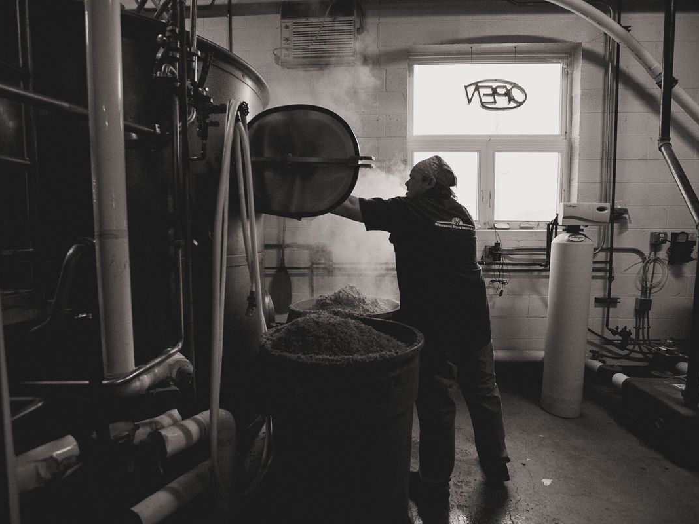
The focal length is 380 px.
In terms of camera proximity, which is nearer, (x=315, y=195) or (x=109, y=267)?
(x=109, y=267)

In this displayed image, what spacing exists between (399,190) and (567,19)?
196 cm

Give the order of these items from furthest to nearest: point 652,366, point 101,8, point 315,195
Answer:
point 652,366, point 315,195, point 101,8

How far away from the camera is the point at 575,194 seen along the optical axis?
314cm

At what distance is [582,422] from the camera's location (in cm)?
243

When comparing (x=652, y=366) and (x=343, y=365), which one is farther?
(x=652, y=366)

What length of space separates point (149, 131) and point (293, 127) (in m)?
0.63

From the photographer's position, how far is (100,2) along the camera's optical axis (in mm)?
1074

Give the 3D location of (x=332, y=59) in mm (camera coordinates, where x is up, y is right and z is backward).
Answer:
(1686, -138, -3161)

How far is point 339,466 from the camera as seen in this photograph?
1291 millimetres

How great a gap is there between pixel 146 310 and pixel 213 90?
39.0 inches

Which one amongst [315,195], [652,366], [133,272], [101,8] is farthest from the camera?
[652,366]

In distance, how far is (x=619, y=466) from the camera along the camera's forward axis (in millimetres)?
1970

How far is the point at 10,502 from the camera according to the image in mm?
801

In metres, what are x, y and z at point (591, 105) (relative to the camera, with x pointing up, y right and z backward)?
(1.29, 2.00, -3.07)

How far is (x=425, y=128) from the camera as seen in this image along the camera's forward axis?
3.32 metres

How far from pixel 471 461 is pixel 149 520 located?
155 cm

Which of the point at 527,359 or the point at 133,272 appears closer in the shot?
the point at 133,272

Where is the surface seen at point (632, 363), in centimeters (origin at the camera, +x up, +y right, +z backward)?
(-81, 227, -298)

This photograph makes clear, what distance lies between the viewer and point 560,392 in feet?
8.15

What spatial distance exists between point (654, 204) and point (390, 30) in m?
2.62

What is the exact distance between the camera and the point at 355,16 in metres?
3.11

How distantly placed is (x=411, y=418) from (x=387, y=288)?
1.75 meters
